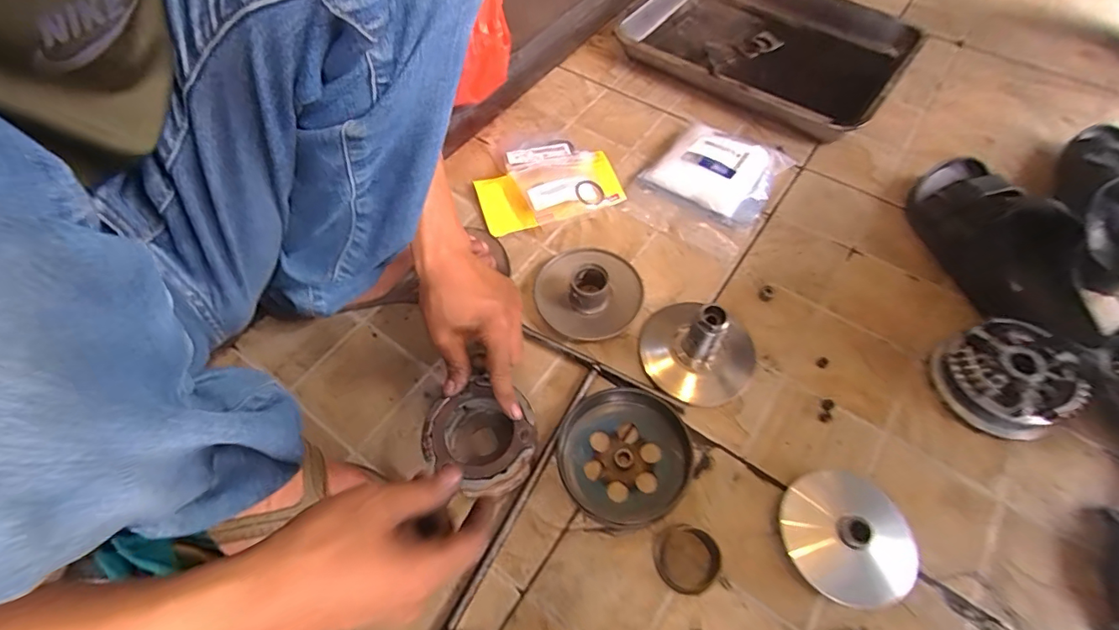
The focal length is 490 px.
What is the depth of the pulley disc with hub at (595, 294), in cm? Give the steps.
Opposite edges: (533, 293), (644, 293)
Real size ~ 12.2 cm
Apparent size = 644 - 533 = 111 px
Depth = focal length * real size / apparent size = 490 * 12.2 / 111 = 53.9 cm
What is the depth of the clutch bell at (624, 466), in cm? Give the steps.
Opposite edges: (624, 387), (624, 528)
Real size ~ 12.8 cm
Apparent size = 528 - 387 = 141 px
Depth = focal length * real size / apparent size = 490 * 12.8 / 141 = 44.5 cm
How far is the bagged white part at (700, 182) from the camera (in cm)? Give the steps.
Opposite edges: (638, 172), (754, 227)
Real size ~ 16.2 cm
Apparent size = sqrt((754 - 638)**2 + (227 - 172)**2) = 128 px
Depth = focal length * real size / apparent size = 490 * 16.2 / 128 = 62.0 cm
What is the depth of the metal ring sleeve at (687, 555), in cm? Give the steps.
Opposite edges: (687, 524), (687, 594)
Real size ~ 5.8 cm
Apparent size = 594 - 524 = 70 px
Depth = focal length * real size / apparent size = 490 * 5.8 / 70 = 40.6 cm
